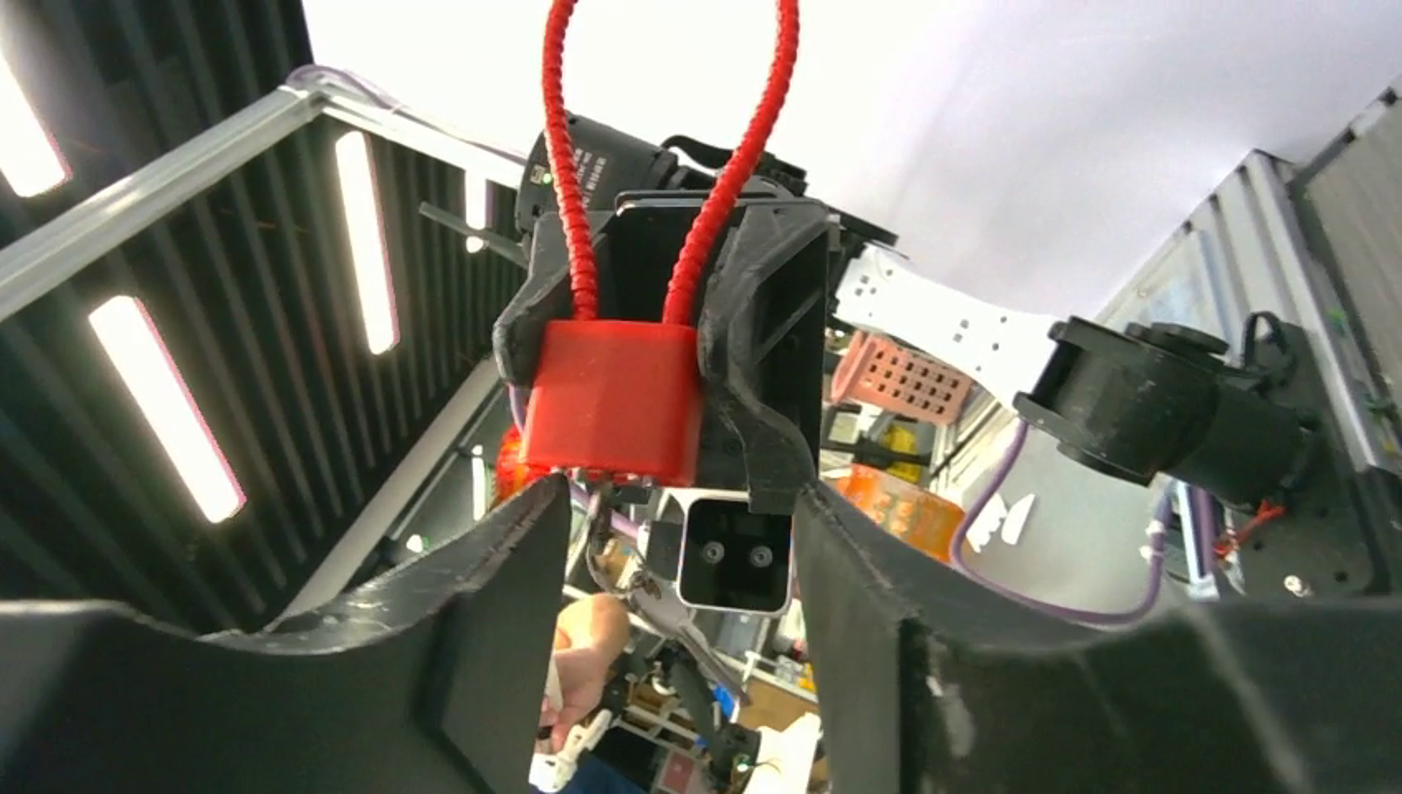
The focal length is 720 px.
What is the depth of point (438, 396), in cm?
458.6
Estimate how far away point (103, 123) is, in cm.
224.4
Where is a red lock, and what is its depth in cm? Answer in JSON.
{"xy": [615, 409], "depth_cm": 13.4}
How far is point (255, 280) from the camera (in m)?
3.022
